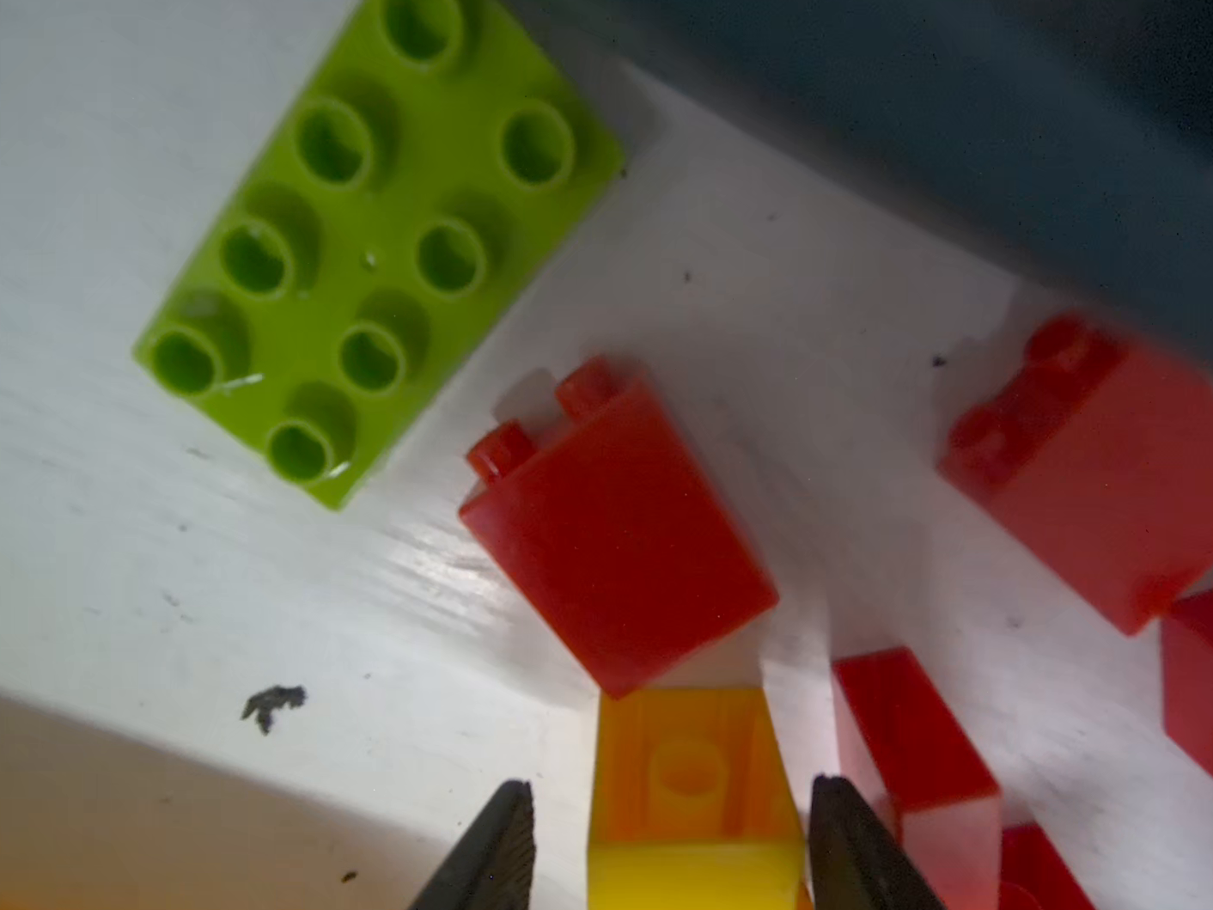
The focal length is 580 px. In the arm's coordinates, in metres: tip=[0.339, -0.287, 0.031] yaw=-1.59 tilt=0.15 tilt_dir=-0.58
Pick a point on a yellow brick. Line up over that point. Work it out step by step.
Yellow brick: at (693, 903)
Spot straight below the gripper: (679, 809)
Gap right in the picture ≈ 0.001 m
Gap up in the picture ≈ -0.001 m
Picture right, in the arm's axes = (cos(yaw), sin(yaw)) = (cos(-1.59), sin(-1.59)) = (-0.019, -1.000)
Picture up, in the arm's axes = (-sin(yaw), cos(yaw)) = (1.000, -0.019)
Move = gap right × picture right + gap up × picture up = 0.001 × (-0.019, -1.000) + (-0.001) × (1.000, -0.019) = (-0.001, -0.001) m
Target = tip + move = (0.339, -0.287) + (-0.001, -0.001) = (0.338, -0.288) m
Distance to move = √((-0.001)² + (-0.001)²) = 0.001 m
Lined up already (within 0.02 m)? 0.001 < 0.02, so yes
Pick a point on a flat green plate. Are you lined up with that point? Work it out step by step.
Flat green plate: at (373, 241)
Spot straight below the gripper: (679, 809)
Gap right in the picture ≈ -0.039 m
Gap up in the picture ≈ 0.081 m
Picture right, in the arm's axes = (cos(yaw), sin(yaw)) = (cos(-1.59), sin(-1.59)) = (-0.019, -1.000)
Picture up, in the arm's axes = (-sin(yaw), cos(yaw)) = (1.000, -0.019)
Move = gap right × picture right + gap up × picture up = -0.039 × (-0.019, -1.000) + 0.081 × (1.000, -0.019) = (0.082, 0.037) m
Target = tip + move = (0.339, -0.287) + (0.082, 0.037) = (0.421, -0.250) m
Distance to move = √(0.082² + 0.037²) = 0.090 m
Lined up (within 0.02 m)? 0.090 ≥ 0.02, so no
